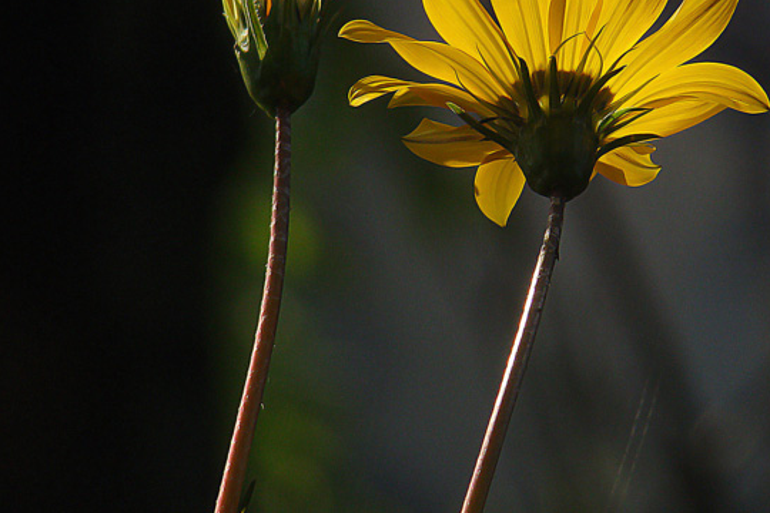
The estimated depth of the yellow petal seen at (429, 59) from the camera is twenty-five centimetres.
The distance from the calyx of flower seen at (281, 46) to the yellow petal seen at (429, 59) is three centimetres.
The depth of the calyx of flower seen at (281, 46) is twenty-seven centimetres.
